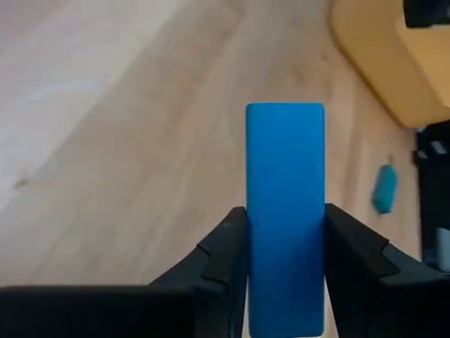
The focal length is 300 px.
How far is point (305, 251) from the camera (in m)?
0.092
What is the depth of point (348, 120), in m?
0.384
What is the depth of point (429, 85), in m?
0.425
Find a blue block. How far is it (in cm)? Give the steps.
Pixel: (284, 125)
Opposite edges: (249, 220), (322, 220)
Apparent size = 322 - 249 = 73 px
Actual size: about 2.2 cm
Depth = focal length * actual size / apparent size = 300 * 2.2 / 73 = 9.0 cm
